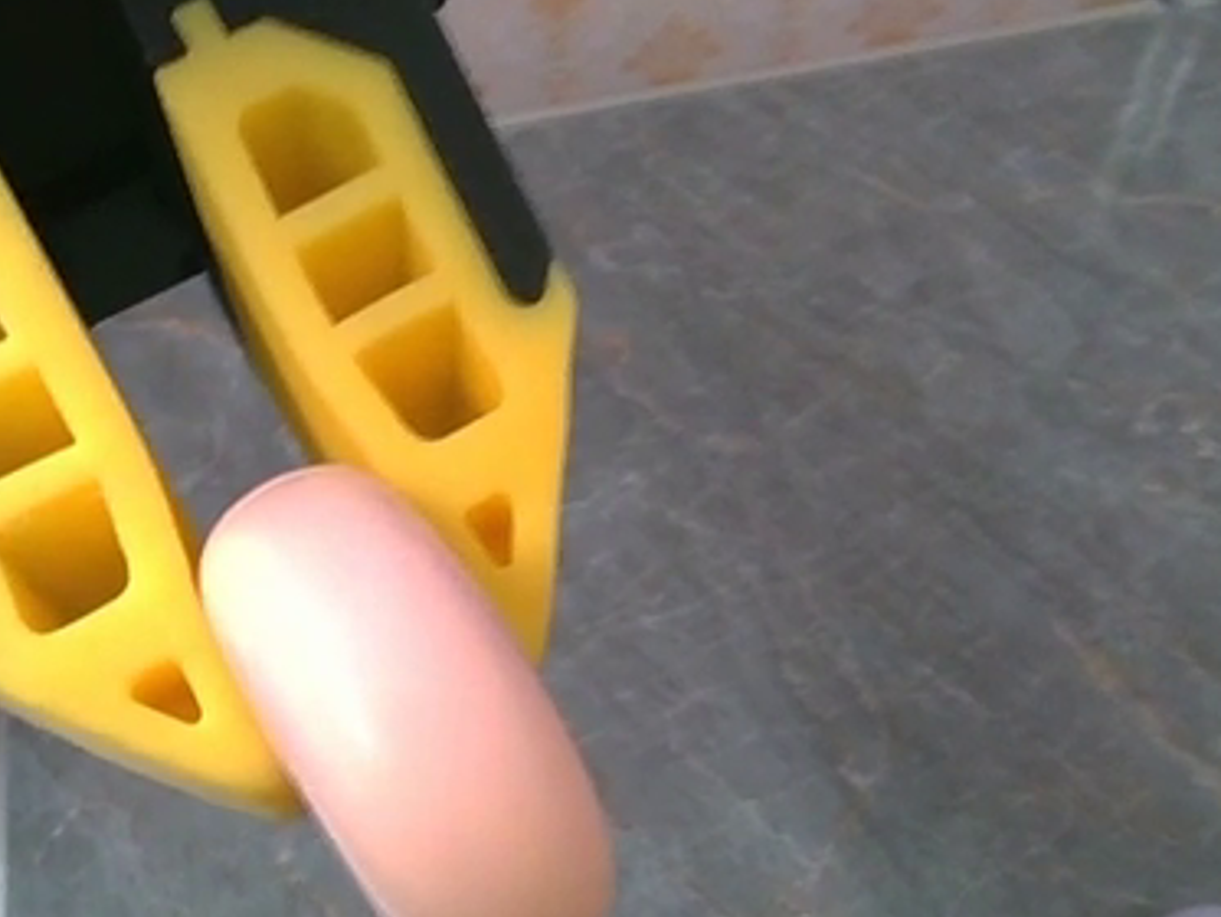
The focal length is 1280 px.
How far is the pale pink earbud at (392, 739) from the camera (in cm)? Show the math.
True size ≈ 2.0 cm
Opposite edges: (306, 795), (524, 655)
Size in pixels = √((524 - 306)² + (795 - 655)²) = 259 px
Depth = focal length · true size / size in pixels = 1280 · 2.0 / 259 = 9.9 cm
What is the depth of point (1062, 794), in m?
0.428
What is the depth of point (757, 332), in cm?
57.6
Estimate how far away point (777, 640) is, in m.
0.473
